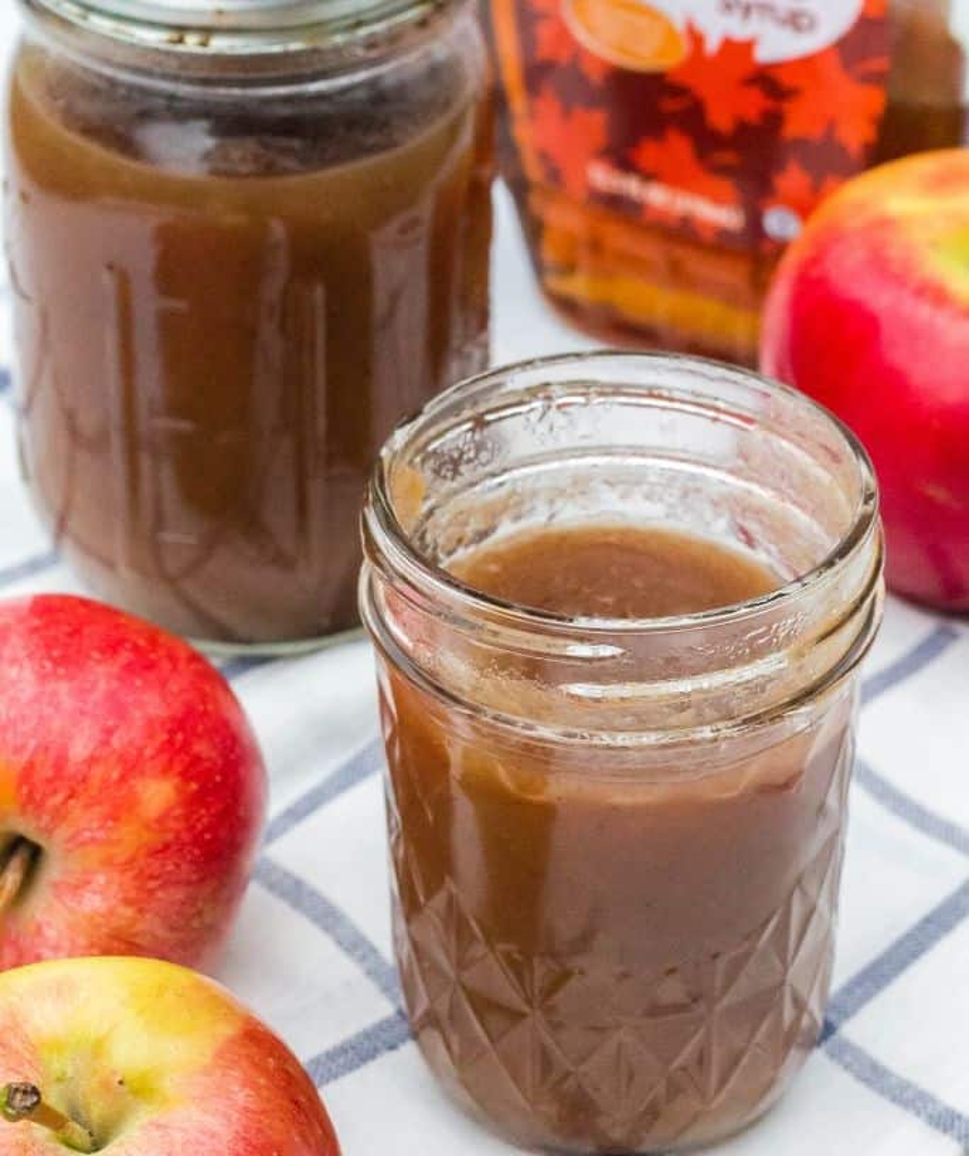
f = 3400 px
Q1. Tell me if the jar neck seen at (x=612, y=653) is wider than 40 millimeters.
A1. Yes

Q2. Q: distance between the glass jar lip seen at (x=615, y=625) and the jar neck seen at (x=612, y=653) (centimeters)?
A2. 0.5

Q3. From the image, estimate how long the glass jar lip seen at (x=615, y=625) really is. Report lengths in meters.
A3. 0.070

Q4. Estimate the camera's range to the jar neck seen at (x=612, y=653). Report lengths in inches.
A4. 18.0

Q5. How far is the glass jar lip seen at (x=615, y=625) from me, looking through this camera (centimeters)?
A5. 45.5

